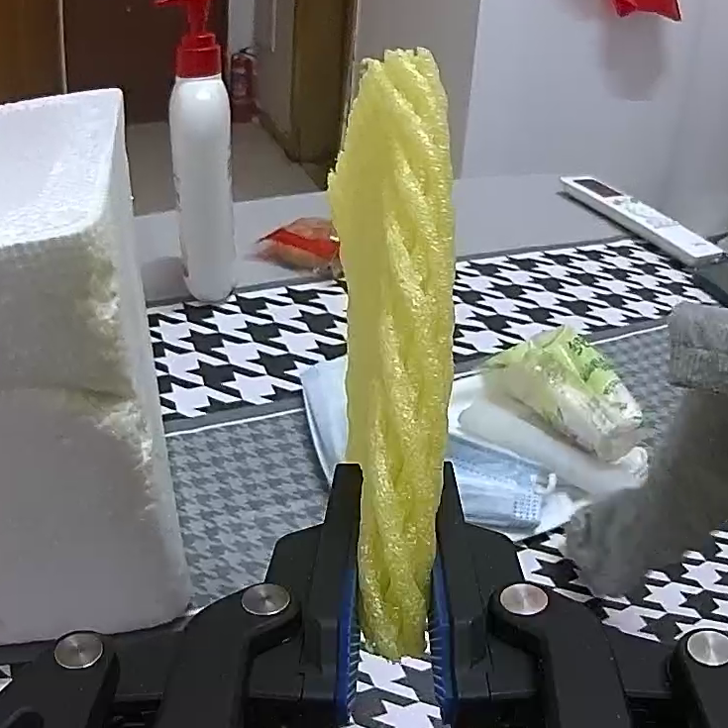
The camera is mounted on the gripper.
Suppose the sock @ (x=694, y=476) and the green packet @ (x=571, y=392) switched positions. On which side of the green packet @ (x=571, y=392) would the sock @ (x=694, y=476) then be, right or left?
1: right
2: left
2
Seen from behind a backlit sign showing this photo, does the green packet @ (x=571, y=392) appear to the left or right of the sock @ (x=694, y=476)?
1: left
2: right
2
